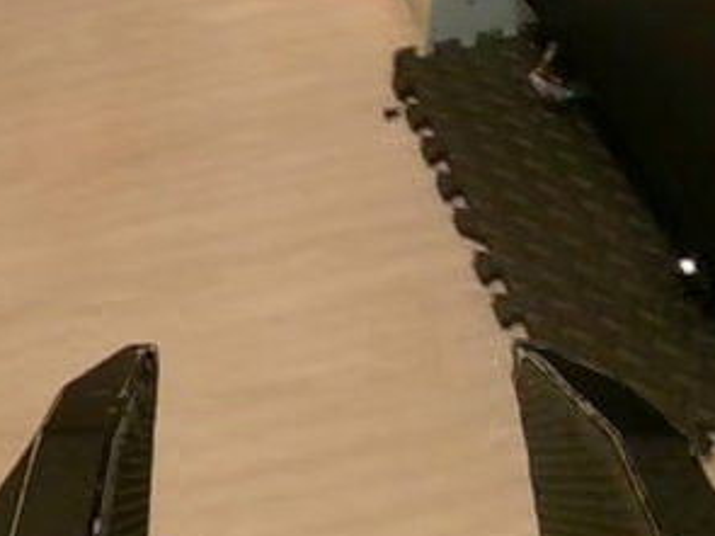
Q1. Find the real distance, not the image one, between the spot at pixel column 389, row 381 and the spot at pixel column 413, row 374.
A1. roughly 1.0 in

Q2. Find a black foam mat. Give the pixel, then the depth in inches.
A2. column 573, row 238, 40.7 in

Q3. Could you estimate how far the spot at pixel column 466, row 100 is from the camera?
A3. roughly 45.4 in

